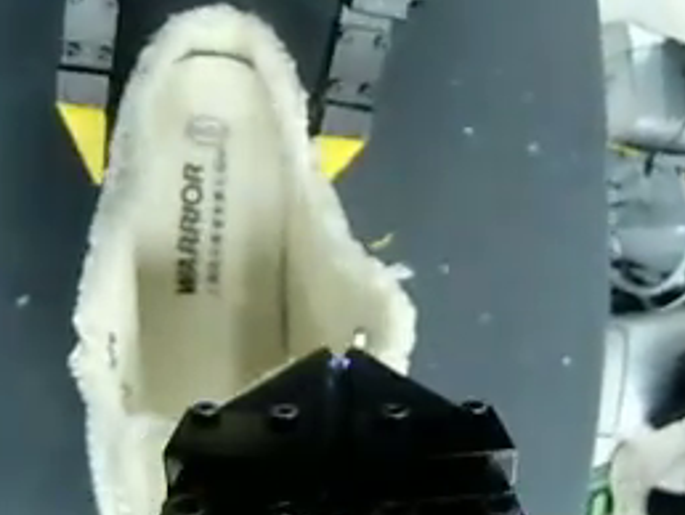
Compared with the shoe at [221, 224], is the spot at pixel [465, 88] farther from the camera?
yep
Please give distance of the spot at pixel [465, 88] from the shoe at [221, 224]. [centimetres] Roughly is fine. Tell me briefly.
It's about 16cm.
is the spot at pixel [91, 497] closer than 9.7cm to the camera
nope
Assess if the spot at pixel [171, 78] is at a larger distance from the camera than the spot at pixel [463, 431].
yep
